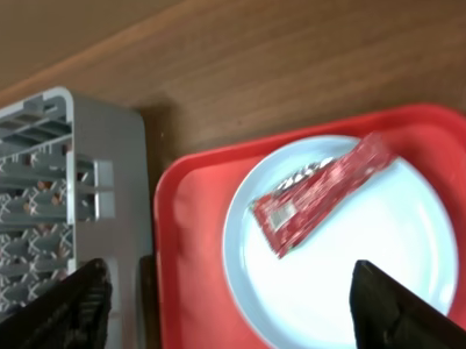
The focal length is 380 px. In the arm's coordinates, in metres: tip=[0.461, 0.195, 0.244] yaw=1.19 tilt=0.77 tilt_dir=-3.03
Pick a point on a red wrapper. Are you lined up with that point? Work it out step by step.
Red wrapper: pixel (292, 209)
Spot straight below the gripper: (351, 244)
Error right in the picture: about -0.045 m
Error up in the picture: about 0.027 m
Picture right, in the arm's axes = (cos(yaw), sin(yaw)) = (cos(1.19), sin(1.19)) = (0.372, 0.928)
Picture up, in the arm's axes = (-sin(yaw), cos(yaw)) = (-0.928, 0.372)
Move = error right * picture right + error up * picture up = -0.045 * (0.372, 0.928) + 0.027 * (-0.928, 0.372) = (-0.042, -0.032) m
Goal = tip + move = (0.461, 0.195) + (-0.042, -0.032) = (0.419, 0.163) m
Length of the move = sqrt((-0.042)^2 + (-0.032)^2) = 0.053 m
Lined up (within 0.02 m)? 0.053 >= 0.02, so no
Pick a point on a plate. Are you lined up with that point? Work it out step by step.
Plate: pixel (387, 227)
Spot straight below the gripper: (351, 244)
Error right in the picture: about 0.029 m
Error up in the picture: about 0.014 m
Picture right, in the arm's axes = (cos(yaw), sin(yaw)) = (cos(1.19), sin(1.19)) = (0.372, 0.928)
Picture up, in the arm's axes = (-sin(yaw), cos(yaw)) = (-0.928, 0.372)
Move = error right * picture right + error up * picture up = 0.029 * (0.372, 0.928) + 0.014 * (-0.928, 0.372) = (-0.002, 0.032) m
Goal = tip + move = (0.461, 0.195) + (-0.002, 0.032) = (0.459, 0.227) m
Length of the move = sqrt((-0.002)^2 + 0.032^2) = 0.032 m
Lined up (within 0.02 m)? 0.032 >= 0.02, so no
